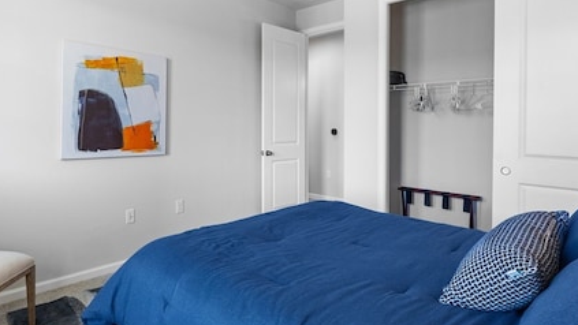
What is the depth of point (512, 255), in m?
1.02
